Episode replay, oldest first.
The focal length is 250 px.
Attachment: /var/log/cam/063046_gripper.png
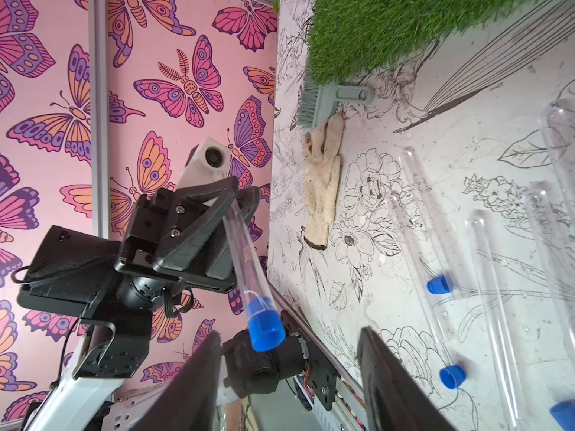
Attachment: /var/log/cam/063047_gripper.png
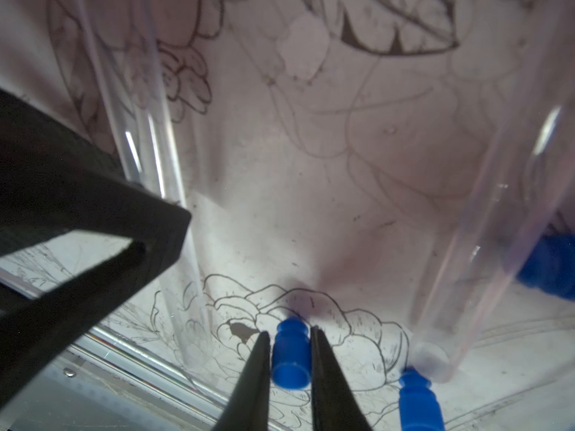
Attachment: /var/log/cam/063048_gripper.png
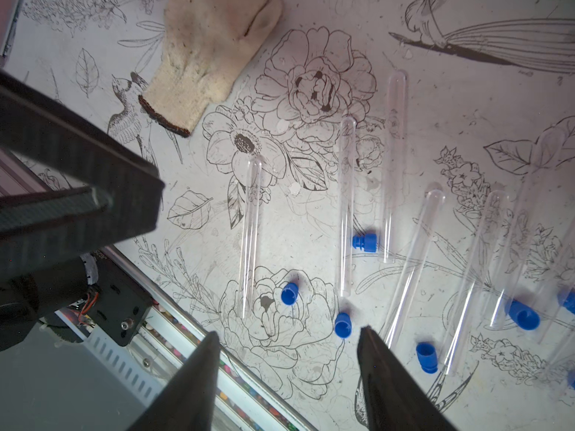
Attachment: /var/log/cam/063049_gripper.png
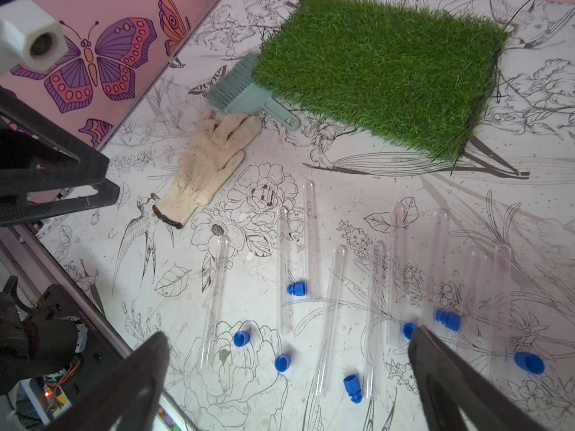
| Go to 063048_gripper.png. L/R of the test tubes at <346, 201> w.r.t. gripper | right |
